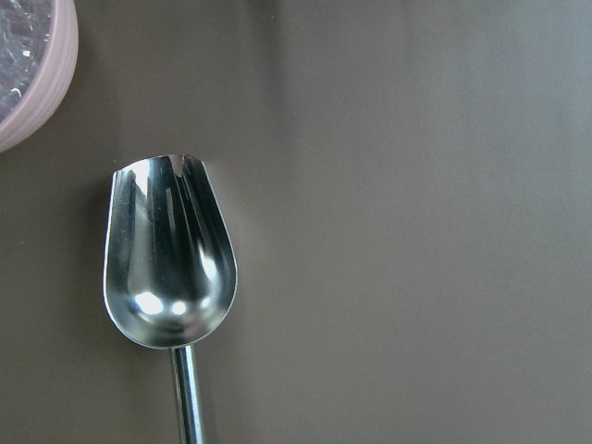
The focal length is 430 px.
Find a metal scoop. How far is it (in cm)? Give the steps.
Location: (169, 284)
Edges: (104, 299), (232, 299)
Apparent size = 232 - 104 = 128 px
Actual size: about 9.1 cm
Distance from the camera = focal length * actual size / apparent size = 430 * 9.1 / 128 = 30.6 cm
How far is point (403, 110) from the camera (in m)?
0.35
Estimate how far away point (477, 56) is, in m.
0.35
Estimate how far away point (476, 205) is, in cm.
35.4
